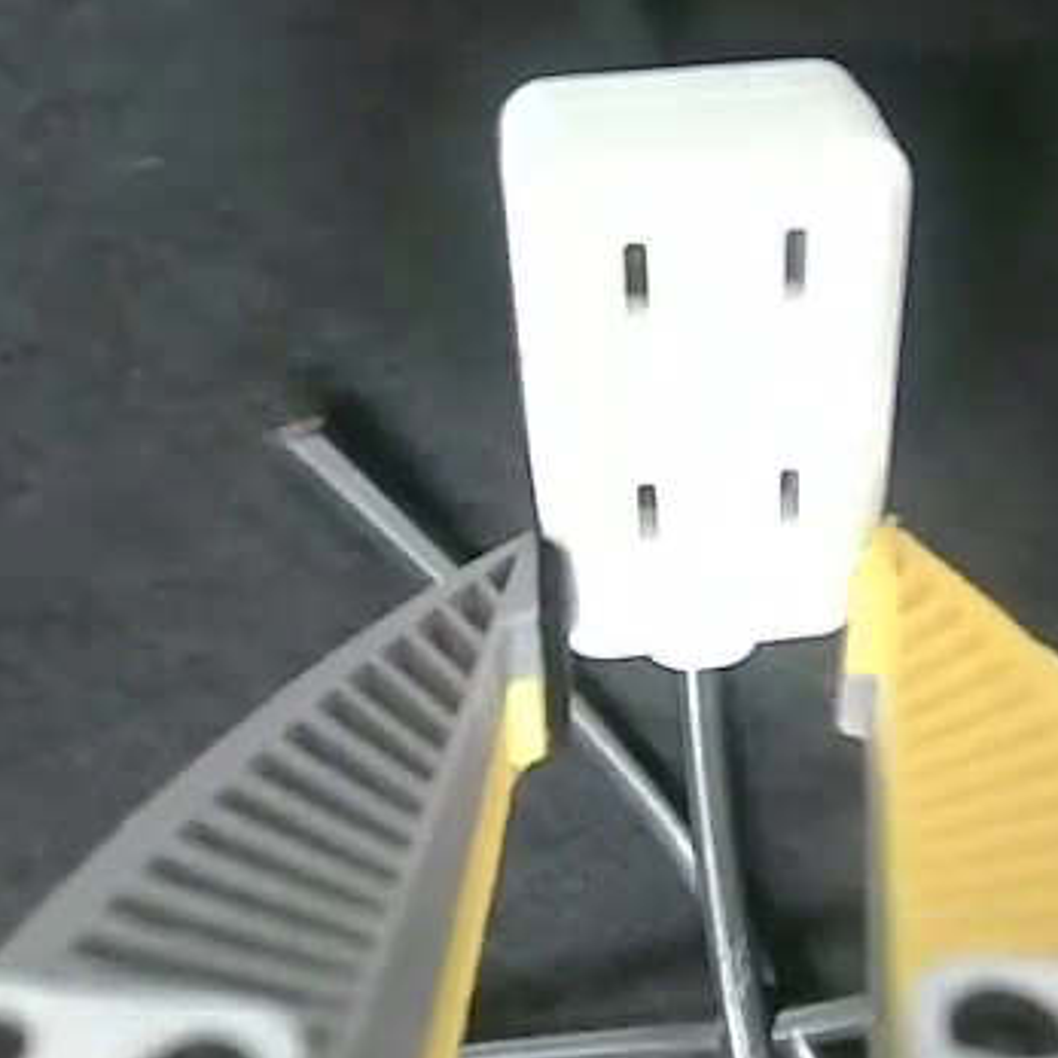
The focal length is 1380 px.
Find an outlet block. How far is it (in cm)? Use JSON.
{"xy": [705, 324], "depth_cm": 9.9}
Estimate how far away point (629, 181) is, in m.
0.093
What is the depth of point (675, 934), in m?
0.159
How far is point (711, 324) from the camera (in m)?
0.099
